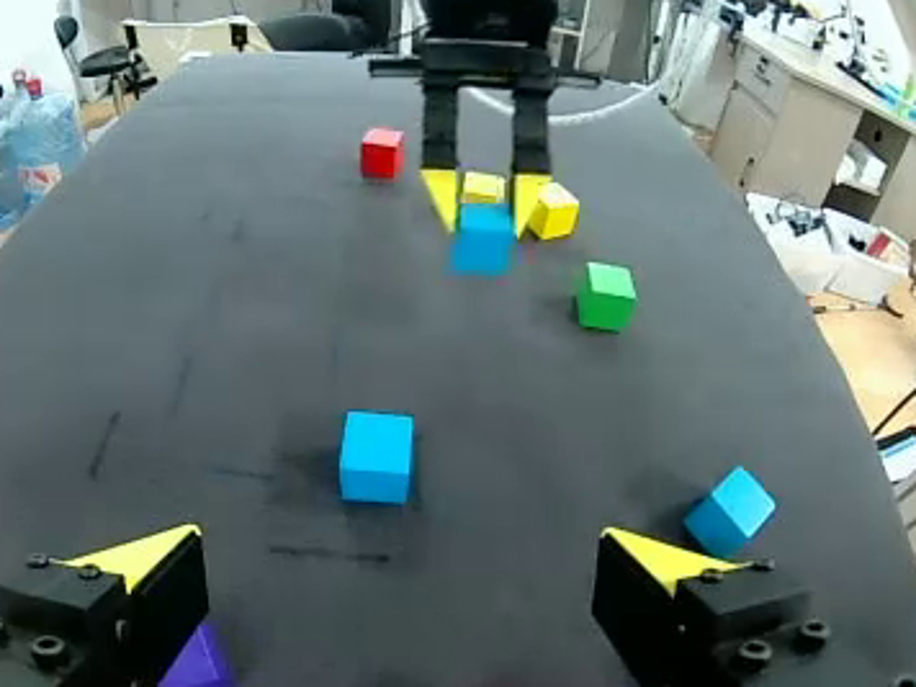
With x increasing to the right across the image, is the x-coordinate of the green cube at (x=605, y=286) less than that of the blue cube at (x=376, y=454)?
no
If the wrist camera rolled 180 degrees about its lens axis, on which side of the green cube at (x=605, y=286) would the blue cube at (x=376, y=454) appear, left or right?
right
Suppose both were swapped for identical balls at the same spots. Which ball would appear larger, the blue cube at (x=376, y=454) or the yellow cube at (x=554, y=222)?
the blue cube
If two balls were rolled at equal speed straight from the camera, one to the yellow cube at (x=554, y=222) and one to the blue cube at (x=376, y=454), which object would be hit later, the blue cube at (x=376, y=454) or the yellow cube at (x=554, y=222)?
the yellow cube
